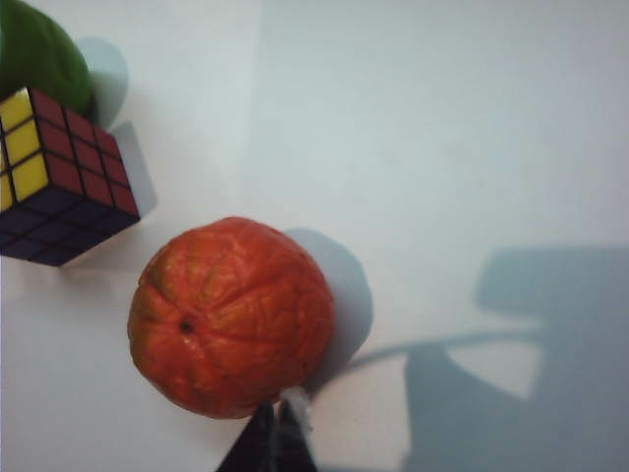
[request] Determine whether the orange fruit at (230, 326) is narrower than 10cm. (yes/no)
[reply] Yes
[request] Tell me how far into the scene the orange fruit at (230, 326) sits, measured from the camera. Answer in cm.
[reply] 13.9cm
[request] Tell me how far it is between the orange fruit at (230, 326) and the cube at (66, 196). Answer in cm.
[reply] 11.5cm
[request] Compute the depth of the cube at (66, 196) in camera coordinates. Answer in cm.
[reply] 20.1cm
